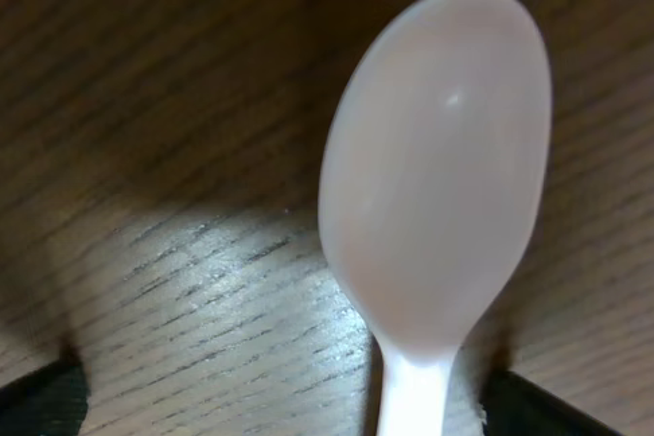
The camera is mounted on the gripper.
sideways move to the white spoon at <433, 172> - 2.5 centimeters to the right
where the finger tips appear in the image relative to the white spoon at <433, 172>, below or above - below
